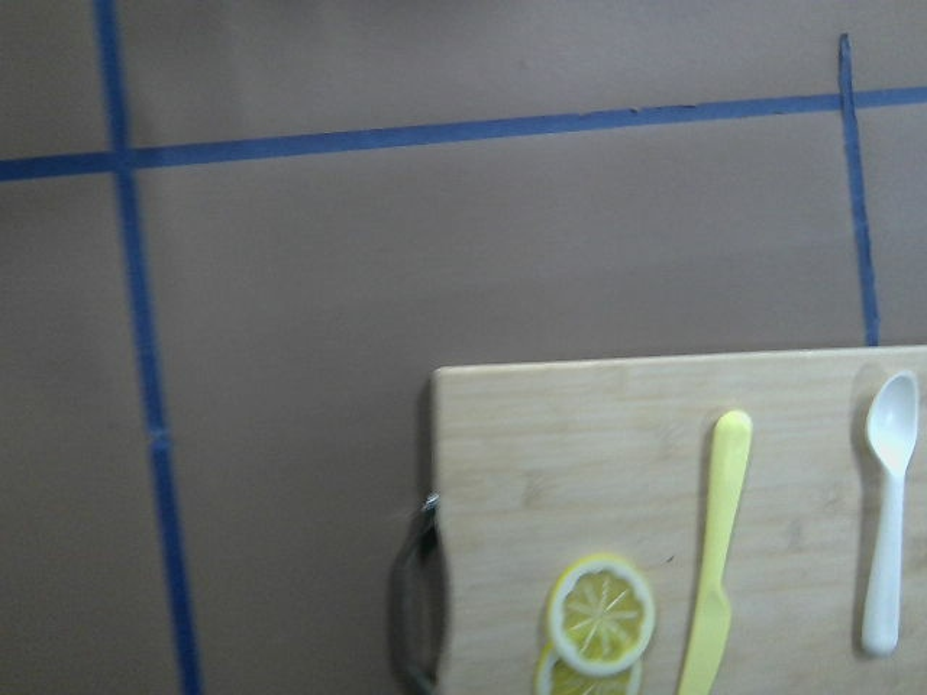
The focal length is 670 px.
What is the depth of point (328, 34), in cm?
33.8
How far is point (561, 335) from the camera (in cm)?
36.6
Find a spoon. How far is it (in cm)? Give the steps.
Pixel: (892, 411)
Endpoints: (887, 654), (893, 377)
Apparent span = sqrt((893 - 887)^2 + (654 - 377)^2) = 277 px
Actual span ≈ 16.2 cm
Depth = focal length * actual span / apparent span = 670 * 16.2 / 277 = 39.2 cm
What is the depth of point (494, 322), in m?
0.358
